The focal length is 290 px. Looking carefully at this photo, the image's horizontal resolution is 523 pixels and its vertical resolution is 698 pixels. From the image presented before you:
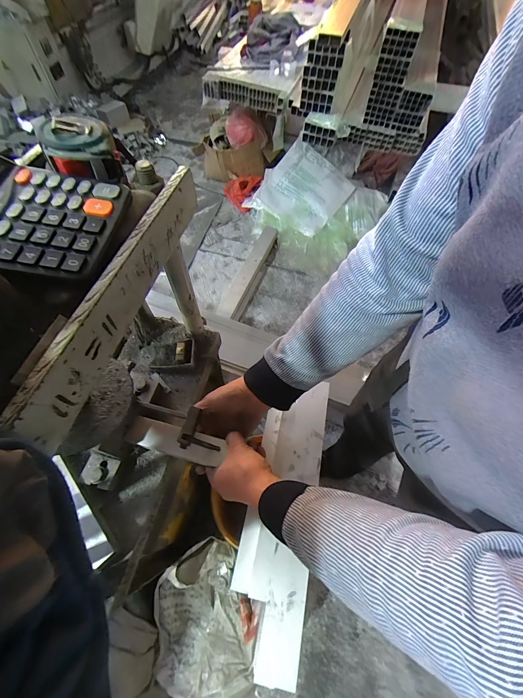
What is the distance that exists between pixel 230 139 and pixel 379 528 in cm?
209.0

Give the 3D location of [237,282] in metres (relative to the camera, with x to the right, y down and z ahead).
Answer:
(-0.125, -0.340, 1.484)

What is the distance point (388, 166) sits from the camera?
1.851 meters

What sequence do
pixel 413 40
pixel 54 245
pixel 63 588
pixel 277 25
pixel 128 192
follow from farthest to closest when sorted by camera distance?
1. pixel 277 25
2. pixel 413 40
3. pixel 128 192
4. pixel 54 245
5. pixel 63 588

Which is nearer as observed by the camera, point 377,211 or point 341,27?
point 341,27

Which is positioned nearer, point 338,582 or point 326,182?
point 338,582

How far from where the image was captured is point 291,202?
1732 mm

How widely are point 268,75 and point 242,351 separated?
1462mm

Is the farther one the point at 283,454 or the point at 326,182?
the point at 326,182

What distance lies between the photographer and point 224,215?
1.771 metres

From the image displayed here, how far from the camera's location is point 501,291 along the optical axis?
6.95 inches

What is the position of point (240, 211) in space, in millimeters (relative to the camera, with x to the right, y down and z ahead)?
(-128, -854, 1792)

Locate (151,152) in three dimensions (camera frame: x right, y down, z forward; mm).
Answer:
(-775, -1383, 2022)

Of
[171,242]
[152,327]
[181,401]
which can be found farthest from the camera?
[152,327]

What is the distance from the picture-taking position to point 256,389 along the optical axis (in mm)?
447

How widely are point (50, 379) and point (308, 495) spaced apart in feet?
0.862

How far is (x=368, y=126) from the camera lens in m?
1.272

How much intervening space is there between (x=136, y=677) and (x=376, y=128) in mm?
2041

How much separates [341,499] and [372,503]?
30mm

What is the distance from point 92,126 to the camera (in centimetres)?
27.9

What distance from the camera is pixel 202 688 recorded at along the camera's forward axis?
2.205 feet

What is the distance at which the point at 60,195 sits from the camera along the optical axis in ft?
0.842

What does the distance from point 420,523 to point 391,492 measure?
993 mm
